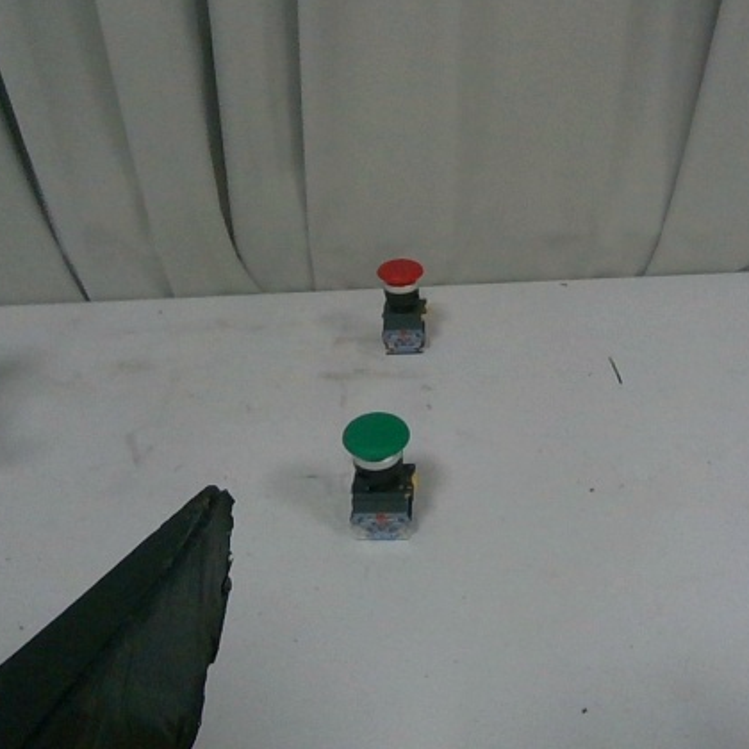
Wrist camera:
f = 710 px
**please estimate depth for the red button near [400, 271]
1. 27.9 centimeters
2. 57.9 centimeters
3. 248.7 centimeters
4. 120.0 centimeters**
2. 57.9 centimeters

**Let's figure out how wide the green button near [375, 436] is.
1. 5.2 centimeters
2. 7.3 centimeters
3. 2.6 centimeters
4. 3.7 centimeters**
4. 3.7 centimeters

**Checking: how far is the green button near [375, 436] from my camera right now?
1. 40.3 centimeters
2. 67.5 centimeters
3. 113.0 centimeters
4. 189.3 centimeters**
1. 40.3 centimeters

